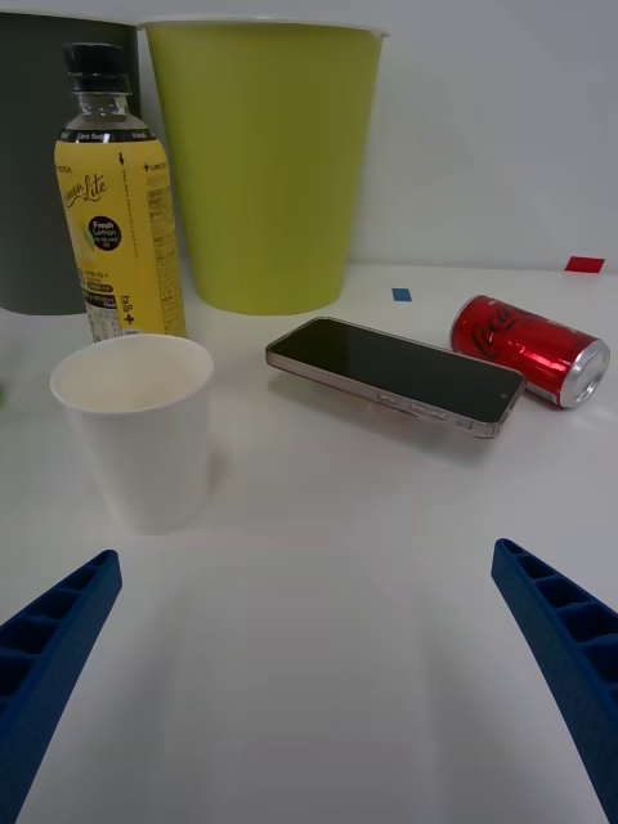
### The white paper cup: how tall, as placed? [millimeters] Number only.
83

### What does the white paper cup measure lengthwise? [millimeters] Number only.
96

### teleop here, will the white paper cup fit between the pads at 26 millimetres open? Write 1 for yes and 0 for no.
0

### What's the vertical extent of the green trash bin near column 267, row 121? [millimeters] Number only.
223

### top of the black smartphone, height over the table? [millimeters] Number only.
41

